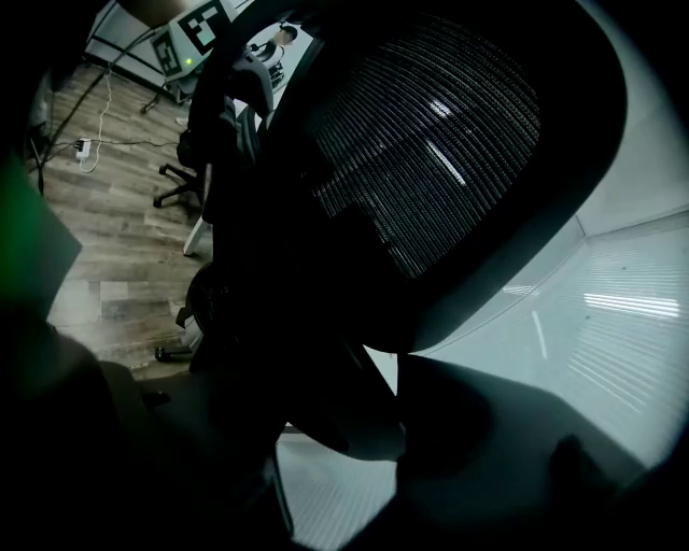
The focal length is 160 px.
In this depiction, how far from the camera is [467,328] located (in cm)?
80.0
